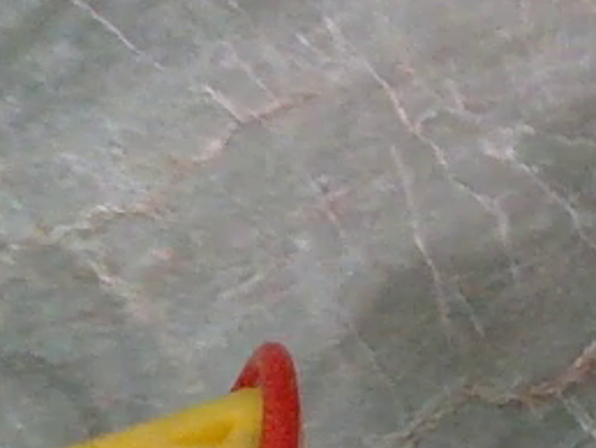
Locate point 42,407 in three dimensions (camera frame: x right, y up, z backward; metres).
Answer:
(-0.039, -0.028, -0.155)

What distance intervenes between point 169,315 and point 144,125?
0.03 meters

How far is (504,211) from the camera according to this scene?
0.13 metres

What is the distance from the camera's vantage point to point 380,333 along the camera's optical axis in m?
0.14

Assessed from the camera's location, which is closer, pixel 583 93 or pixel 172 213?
pixel 583 93

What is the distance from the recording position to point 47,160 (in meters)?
0.15

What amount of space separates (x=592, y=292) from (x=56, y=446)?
87mm

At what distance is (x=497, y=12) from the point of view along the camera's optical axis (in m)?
0.13

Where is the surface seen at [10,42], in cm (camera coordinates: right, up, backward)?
(-4.6, 3.0, -15.3)

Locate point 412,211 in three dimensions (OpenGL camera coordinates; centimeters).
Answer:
(1.7, 0.2, -13.3)

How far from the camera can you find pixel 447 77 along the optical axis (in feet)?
0.42

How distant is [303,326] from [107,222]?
1.40 inches

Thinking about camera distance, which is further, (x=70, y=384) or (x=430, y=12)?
(x=70, y=384)

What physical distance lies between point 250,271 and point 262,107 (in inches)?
0.98

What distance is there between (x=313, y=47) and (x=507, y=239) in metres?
0.04

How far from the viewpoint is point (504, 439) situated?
0.13m

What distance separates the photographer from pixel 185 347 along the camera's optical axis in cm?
14.6

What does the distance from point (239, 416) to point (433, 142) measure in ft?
0.19

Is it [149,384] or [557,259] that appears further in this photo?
[149,384]

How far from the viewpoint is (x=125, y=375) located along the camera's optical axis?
0.15m

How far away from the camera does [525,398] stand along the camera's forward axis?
5.08 inches
